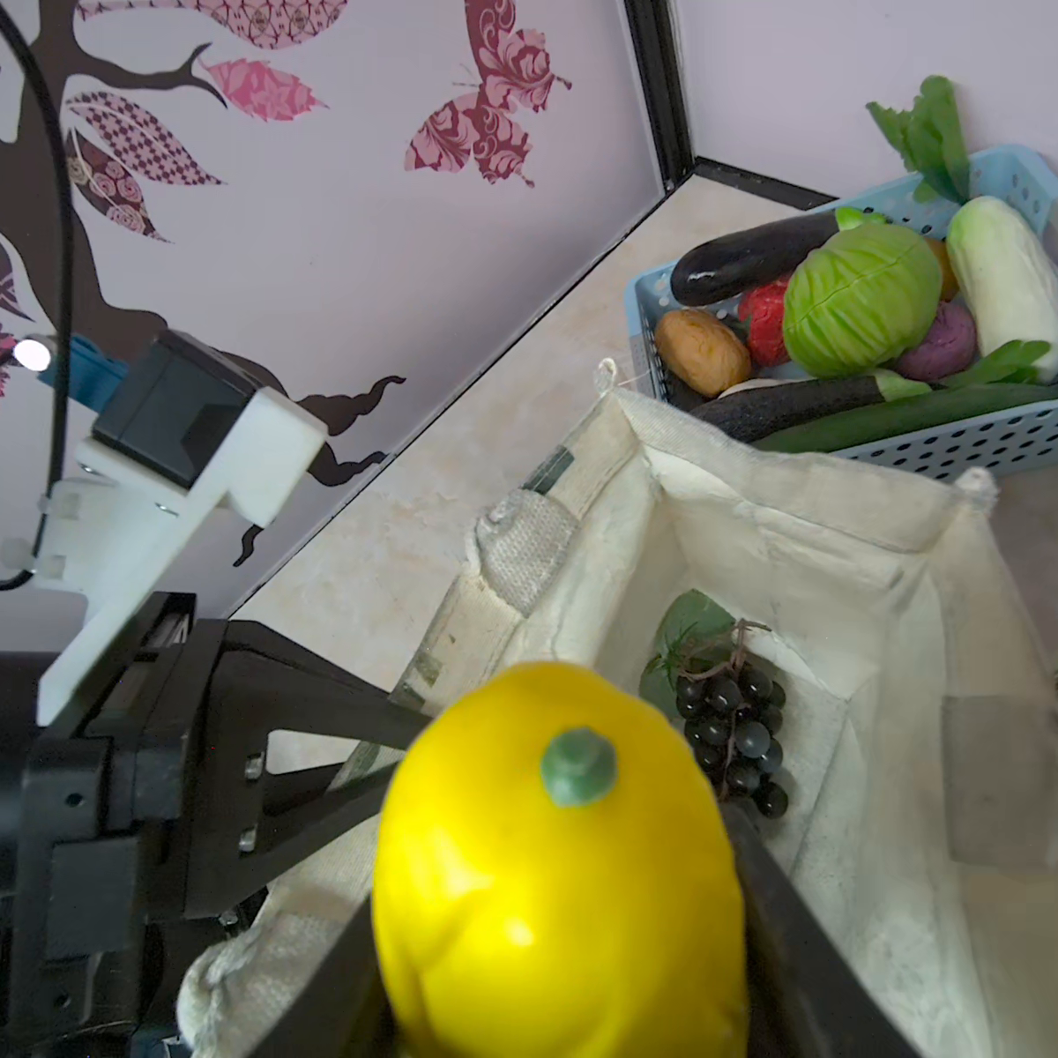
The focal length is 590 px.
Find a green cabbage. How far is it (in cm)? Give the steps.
Pixel: (860, 296)
Endpoints: (801, 261), (919, 343)
Span in pixels = √((919 − 801)² + (343 − 261)²) = 144 px
Real span ≈ 8.8 cm
Distance from the camera = focal length × real span / span in pixels = 590 × 8.8 / 144 = 36.1 cm
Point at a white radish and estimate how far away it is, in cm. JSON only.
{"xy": [1009, 274], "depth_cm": 39.2}
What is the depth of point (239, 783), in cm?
16.5
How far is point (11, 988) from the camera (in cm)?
12.3
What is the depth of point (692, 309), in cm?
47.1
